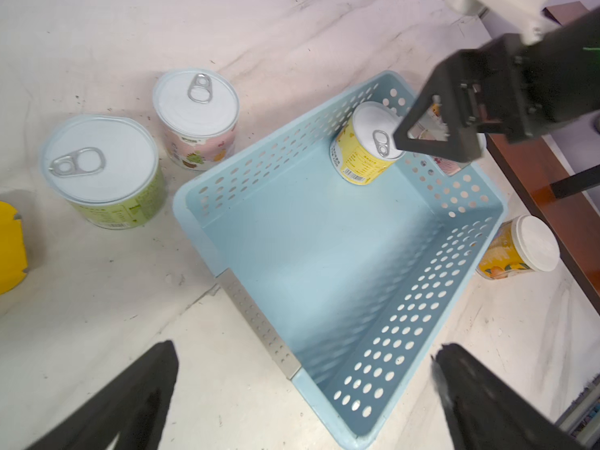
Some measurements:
**Question:** The green can at pixel [100, 169] — how far ahead of the fingertips along the approach axis in millimeters?
**Answer:** I'd say 132 mm.

**Question:** Is the pointing axis of your fingers within 51 mm of the pink can at pixel [194, 97]?
**Answer:** No

**Question:** lateral offset of the basket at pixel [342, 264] from the end effector's fingertips. Use millimeters.
**Answer:** Should be 36 mm to the right.

**Question:** For alignment with the green can at pixel [100, 169], what lateral step should the arm take in millimeters?
**Answer:** Maybe 158 mm to the left.

**Question:** In the camera on the hand, the green can at pixel [100, 169] is how much up or down from the gripper center line in millimeters?
**Answer:** Moving 18 mm up aligns it.

**Question:** How far ahead of the fingertips is the basket, measured along the gripper's pointing direction in millimeters?
**Answer:** Still 183 mm.

